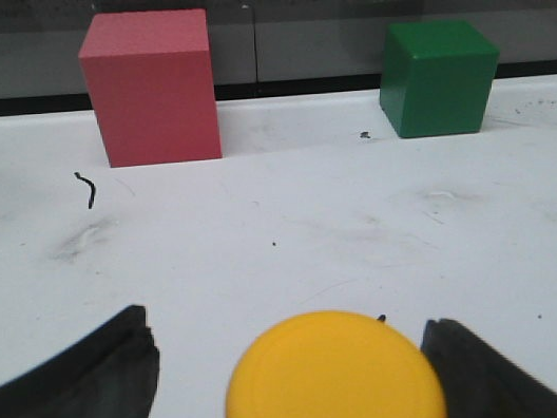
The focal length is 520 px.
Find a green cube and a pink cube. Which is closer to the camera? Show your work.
Green cube: at (439, 62), depth ≈ 27.3 cm
Pink cube: at (146, 60), depth ≈ 24.4 cm
Compare the depths: 24.4 < 27.3
Closer: pink cube
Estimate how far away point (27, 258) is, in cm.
22.5
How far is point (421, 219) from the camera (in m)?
0.247
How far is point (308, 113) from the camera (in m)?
0.325
